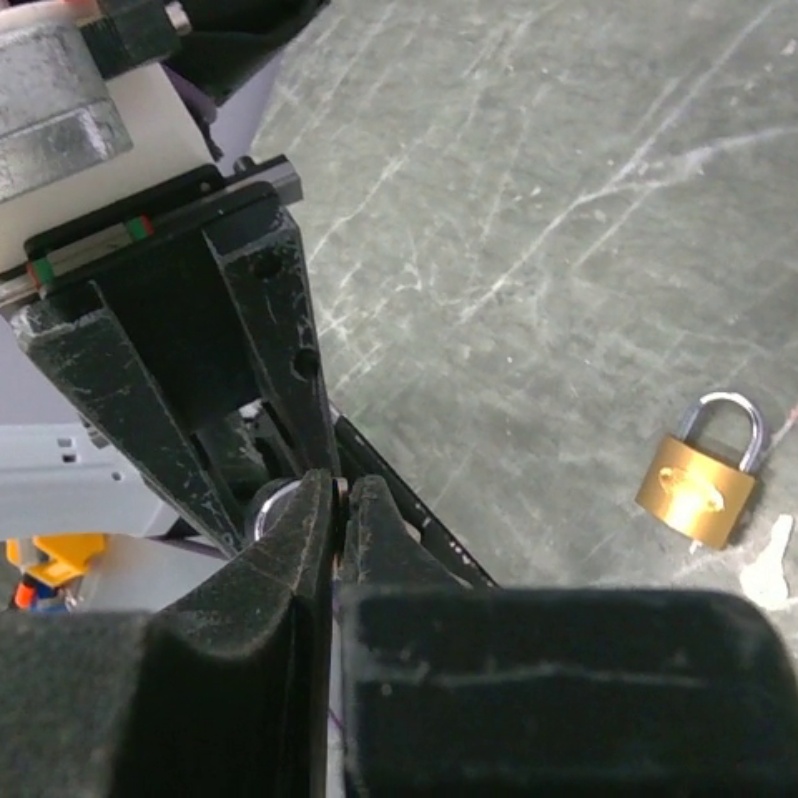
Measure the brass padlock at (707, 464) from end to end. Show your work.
True span ≈ 7.2 cm
Edge pixels: (676, 531), (741, 396)
Span in the image = √((741 − 676)² + (531 − 396)²) = 150 px
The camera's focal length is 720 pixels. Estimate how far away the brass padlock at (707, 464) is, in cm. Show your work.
Depth = focal length × true span / span in the image = 720 × 7.2 / 150 = 34.6 cm
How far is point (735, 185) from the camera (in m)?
0.35
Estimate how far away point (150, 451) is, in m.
0.19
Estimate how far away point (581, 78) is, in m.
0.41
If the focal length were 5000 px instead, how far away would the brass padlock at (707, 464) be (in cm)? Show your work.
Depth = focal length × true span / span in the image = 5000 × 7.2 / 150 = 240.0 cm
